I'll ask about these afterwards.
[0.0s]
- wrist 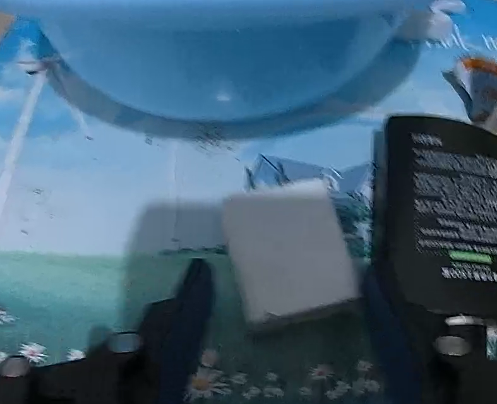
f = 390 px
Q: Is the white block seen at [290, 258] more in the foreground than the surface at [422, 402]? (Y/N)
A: N
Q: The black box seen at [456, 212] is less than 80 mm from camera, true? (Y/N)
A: N
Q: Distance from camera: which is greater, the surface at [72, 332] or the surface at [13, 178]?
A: The surface at [13, 178] is more distant.
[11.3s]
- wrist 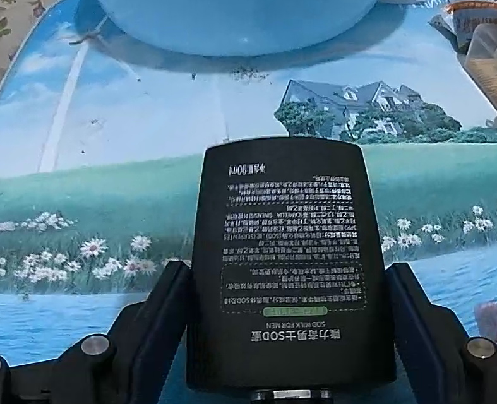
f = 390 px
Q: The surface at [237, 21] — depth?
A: 169 mm or so.
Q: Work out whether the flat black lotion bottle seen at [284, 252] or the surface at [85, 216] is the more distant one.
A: It would be the surface at [85, 216].
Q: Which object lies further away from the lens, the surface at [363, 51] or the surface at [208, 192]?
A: Farther: the surface at [363, 51]
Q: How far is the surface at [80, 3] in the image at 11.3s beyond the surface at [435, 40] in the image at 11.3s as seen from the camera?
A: It's 42 mm farther away.
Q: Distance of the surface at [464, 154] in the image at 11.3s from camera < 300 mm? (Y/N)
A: Y
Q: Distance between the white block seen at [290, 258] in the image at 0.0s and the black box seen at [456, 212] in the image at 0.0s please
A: Around 66 mm.
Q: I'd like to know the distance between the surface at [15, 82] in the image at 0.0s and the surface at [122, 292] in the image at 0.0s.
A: Best guess: 149 mm.
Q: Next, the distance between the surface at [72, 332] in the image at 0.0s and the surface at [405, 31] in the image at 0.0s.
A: ~236 mm
